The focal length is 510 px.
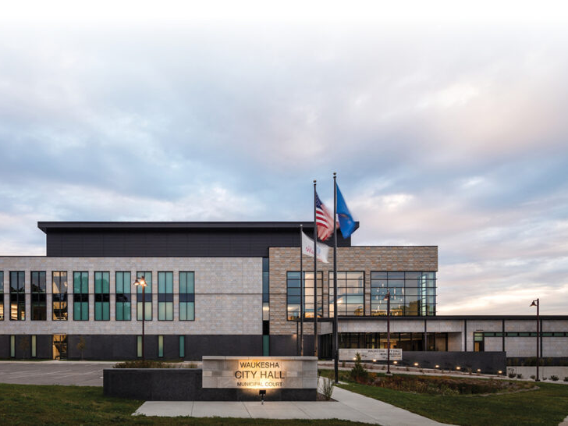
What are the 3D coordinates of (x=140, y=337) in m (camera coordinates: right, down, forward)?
(-17.33, 15.02, 61.46)

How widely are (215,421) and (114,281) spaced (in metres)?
49.8

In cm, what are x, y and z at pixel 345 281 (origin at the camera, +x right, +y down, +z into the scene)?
(752, 842, 6261)

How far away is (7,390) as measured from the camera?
68.1 feet

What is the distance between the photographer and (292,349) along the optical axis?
61.6 m

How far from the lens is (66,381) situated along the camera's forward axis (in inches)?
1164

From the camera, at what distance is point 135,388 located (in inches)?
816

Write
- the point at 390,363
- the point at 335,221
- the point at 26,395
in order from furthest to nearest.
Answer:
the point at 390,363 → the point at 335,221 → the point at 26,395

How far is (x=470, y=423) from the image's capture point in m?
17.0

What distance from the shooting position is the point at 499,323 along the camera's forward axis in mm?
54300

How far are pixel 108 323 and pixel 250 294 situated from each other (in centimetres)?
1736

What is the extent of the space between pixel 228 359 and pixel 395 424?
24.9 feet

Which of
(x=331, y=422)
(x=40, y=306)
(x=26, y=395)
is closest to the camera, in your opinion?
(x=331, y=422)

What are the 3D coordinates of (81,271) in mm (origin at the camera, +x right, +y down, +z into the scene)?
(-24589, 7191, 62004)

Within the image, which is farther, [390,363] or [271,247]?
[271,247]

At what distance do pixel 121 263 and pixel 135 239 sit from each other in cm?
672

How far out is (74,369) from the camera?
42.2 m

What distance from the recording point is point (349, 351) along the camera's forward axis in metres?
53.3

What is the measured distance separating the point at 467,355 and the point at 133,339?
3788 cm

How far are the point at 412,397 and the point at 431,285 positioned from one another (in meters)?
42.2

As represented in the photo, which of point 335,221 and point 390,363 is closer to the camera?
point 335,221

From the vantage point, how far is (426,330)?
55.4m

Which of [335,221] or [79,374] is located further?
[79,374]
